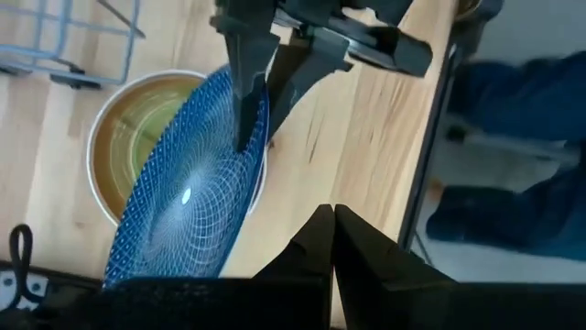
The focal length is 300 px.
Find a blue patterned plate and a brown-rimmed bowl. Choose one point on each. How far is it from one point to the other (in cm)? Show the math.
Blue patterned plate: at (188, 206), depth ~ 18.4 cm
Brown-rimmed bowl: at (129, 137), depth ~ 32.6 cm
Offset across the image ~ 13.0 cm
Depth offset = 32.6 - 18.4 = 14.2 cm
Total distance = sqrt(offset across the image**2 + depth offset**2) = sqrt(13.0**2 + 14.2**2) = 19.3 cm
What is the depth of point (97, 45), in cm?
34.2
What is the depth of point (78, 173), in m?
0.348
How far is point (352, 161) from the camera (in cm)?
36.6
